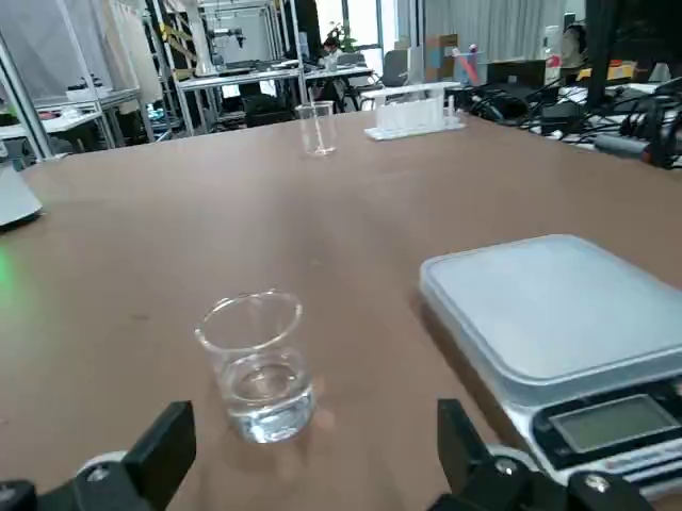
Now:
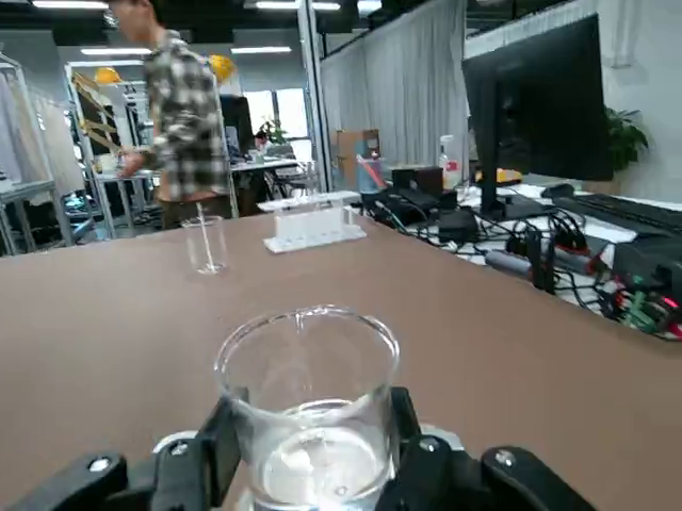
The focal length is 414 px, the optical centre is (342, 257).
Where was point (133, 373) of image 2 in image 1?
[284, 217]
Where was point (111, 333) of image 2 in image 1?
[252, 193]
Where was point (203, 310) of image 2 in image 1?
[326, 179]
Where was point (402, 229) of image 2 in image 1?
[501, 121]
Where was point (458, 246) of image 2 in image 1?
[563, 135]
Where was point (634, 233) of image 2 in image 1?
out of view
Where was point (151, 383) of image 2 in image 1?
[303, 223]
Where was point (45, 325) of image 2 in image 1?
[193, 188]
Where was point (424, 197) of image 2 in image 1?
[525, 90]
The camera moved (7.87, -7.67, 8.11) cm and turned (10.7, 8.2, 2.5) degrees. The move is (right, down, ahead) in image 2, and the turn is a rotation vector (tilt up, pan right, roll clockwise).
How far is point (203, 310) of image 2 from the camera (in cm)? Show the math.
Same point in image 1: (326, 179)
Lens distortion: small
Without the rotation = (326, 179) rotated by (-10.7, -8.2, -2.5) degrees = (265, 259)
Shift in x = 265 − 203 = 62 px
Pixels from centre = 265 − 342 = -77 px
Depth = (focal length × move right − pixels from centre × move ahead) / shift = (414 × 7.87 − (-77) × 8.11) / 62 = (3258.18 − (-624.47)) / 62 = 3882.65 / 62 = 62.6 cm
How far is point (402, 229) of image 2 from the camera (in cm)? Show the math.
Same point in image 1: (501, 121)
Lens distortion: small
Without the rotation = (501, 121) rotated by (-10.7, -8.2, -2.5) degrees = (427, 201)
Shift in y = 201 − 229 = -28 px
Pixels from centre = 201 − 257 = -56 px
Depth = (focal length × move down − pixels from centre × move ahead) / shift = (414 × (-7.67) − (-56) × 8.11) / (-28) = (-3175.38 − (-454.16)) / (-28) = -2721.22 / (-28) = 97.2 cm
